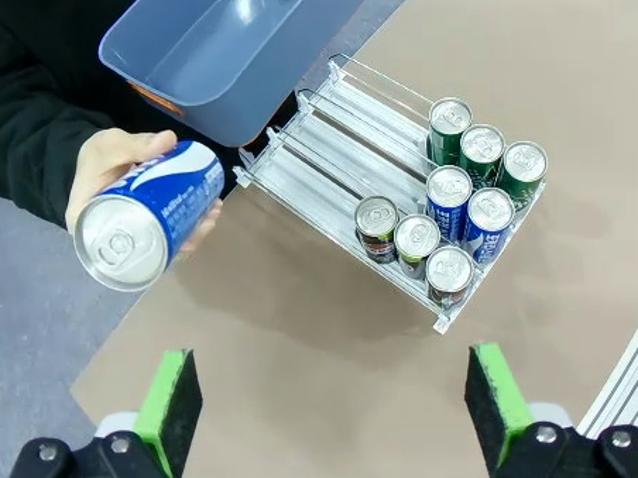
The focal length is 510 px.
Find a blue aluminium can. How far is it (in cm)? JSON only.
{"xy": [449, 186], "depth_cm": 55.4}
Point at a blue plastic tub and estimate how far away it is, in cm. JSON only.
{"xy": [220, 38], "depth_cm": 59.6}
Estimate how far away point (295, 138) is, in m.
0.771
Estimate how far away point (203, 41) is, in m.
0.598
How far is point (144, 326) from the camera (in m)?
0.702
